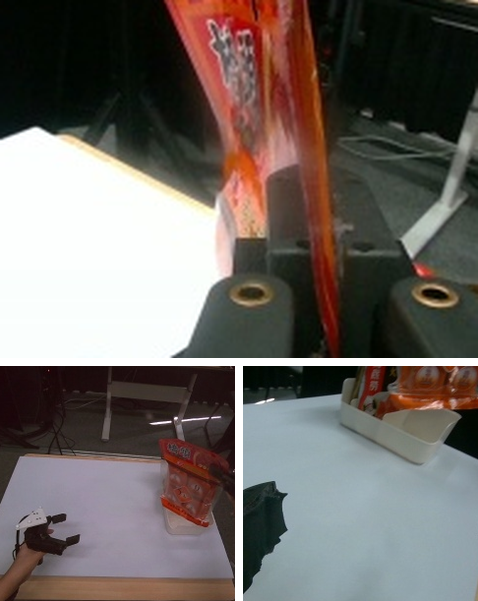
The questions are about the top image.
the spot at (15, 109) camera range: 156 cm
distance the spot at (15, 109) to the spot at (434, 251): 134 cm
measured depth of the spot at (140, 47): 171 cm
